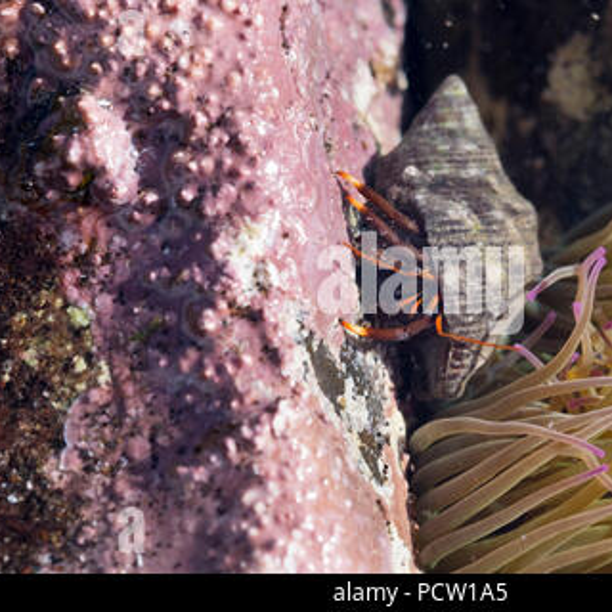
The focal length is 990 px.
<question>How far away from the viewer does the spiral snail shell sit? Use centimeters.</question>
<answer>About 12.7 centimetres</answer>
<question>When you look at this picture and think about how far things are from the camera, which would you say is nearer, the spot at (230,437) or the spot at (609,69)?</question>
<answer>The spot at (230,437)</answer>
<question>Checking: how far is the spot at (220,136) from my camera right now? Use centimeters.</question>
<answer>About 10.9 centimetres</answer>
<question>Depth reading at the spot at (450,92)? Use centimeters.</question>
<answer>About 13.7 centimetres</answer>
